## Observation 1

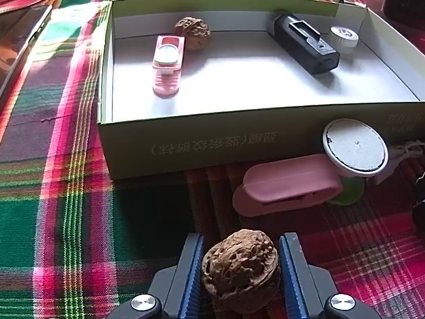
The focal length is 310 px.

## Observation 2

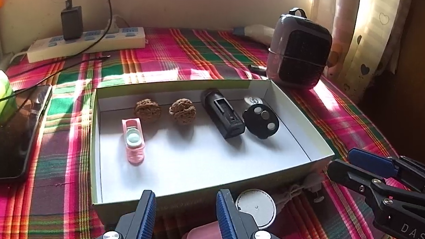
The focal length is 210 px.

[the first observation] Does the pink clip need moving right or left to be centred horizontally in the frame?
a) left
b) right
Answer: a
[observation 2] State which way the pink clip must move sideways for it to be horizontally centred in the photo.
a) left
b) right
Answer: b
